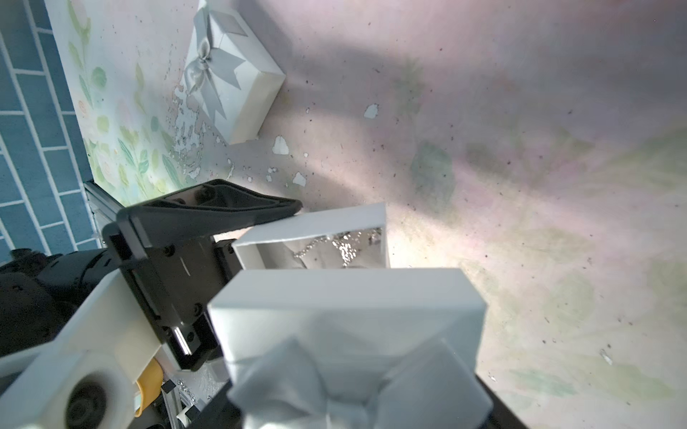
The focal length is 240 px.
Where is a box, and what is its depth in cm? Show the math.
Pixel: (247, 93)
Endpoints: (193, 96), (261, 43)
Size in the image = √((261 - 193)² + (96 - 43)²) = 86 px
True size ≈ 7.4 cm
Depth = focal length × true size / size in the image = 240 × 7.4 / 86 = 20.7 cm
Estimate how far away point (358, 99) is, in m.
0.187
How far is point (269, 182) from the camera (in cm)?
26.1
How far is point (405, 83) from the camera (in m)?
0.168
